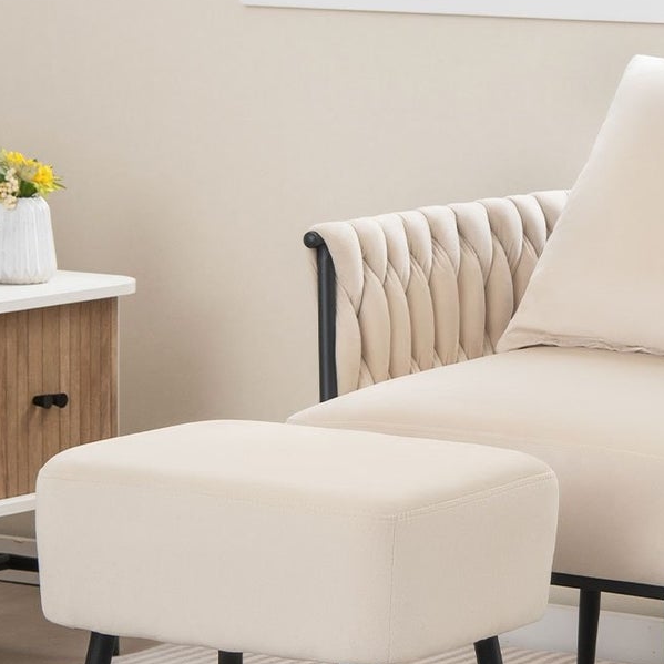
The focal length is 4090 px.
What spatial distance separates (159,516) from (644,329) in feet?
4.39

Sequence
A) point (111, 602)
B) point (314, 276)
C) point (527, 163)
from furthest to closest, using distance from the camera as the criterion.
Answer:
point (527, 163), point (314, 276), point (111, 602)

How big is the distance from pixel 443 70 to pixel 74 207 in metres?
0.93

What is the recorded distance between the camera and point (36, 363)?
6317 mm

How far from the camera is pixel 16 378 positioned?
247 inches

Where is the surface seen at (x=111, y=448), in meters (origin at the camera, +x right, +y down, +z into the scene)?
(-0.24, 0.13, 4.44)

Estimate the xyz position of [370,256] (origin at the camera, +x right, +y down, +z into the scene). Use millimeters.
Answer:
(50, -98, 5314)

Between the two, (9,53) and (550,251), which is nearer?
(550,251)

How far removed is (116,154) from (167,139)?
0.14 metres

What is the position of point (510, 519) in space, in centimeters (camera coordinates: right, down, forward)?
(19, 20, 433)

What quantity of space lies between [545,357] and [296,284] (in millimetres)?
1340

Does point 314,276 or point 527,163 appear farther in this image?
point 527,163

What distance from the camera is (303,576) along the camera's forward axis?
13.6ft

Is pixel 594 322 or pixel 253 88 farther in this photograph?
pixel 253 88

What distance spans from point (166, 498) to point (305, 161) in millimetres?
2511

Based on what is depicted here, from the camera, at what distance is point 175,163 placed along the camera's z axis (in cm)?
694

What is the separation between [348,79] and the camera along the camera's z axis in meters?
6.62

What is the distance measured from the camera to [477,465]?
14.3ft

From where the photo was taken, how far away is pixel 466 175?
21.3 feet

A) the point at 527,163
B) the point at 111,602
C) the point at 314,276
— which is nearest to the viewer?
the point at 111,602

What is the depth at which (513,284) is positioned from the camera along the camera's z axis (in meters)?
5.75

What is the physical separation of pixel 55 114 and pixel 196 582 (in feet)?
9.79

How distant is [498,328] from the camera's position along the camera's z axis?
571 centimetres
